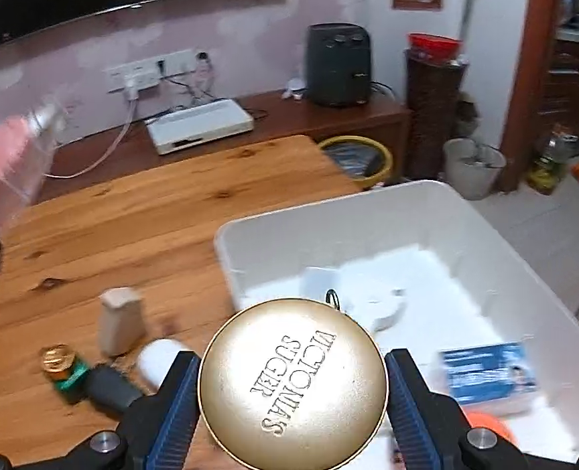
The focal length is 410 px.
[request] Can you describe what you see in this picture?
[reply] A round gold object with lettering is held up close between dark gripper fingers, above a wooden table with a white container and several small items, in a room with more furniture and bins behind.
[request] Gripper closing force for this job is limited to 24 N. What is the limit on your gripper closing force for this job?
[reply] Your gripper closing force is limited to 24 N.
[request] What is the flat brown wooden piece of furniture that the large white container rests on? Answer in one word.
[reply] Table
[request] Could you estimate how far the spot at pixel (457, 58) is from the camera, in cm?
[reply] Approx. 140 cm.
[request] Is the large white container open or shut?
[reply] The large white container is open at the top.
